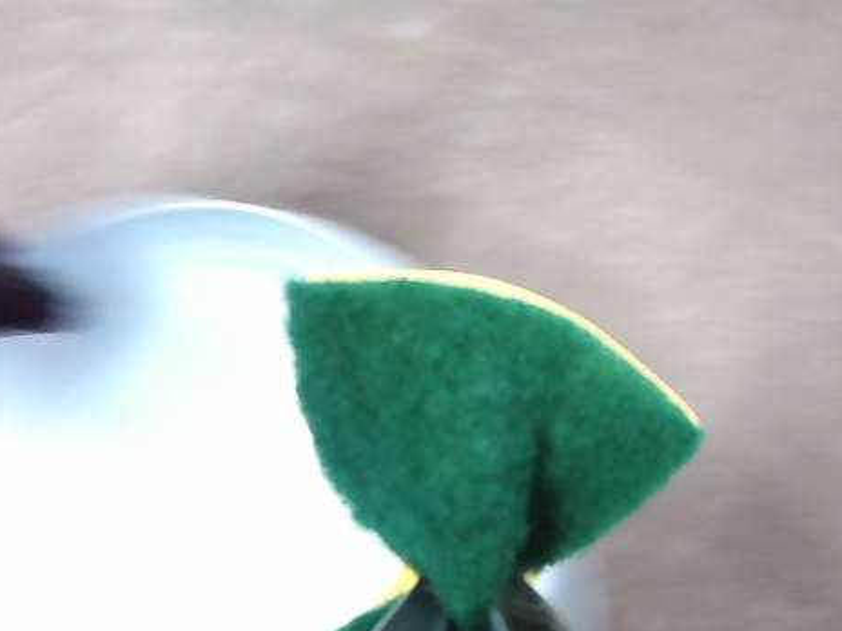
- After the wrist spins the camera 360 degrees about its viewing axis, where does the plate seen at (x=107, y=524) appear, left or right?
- Left
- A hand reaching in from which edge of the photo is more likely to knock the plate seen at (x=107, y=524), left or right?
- Left
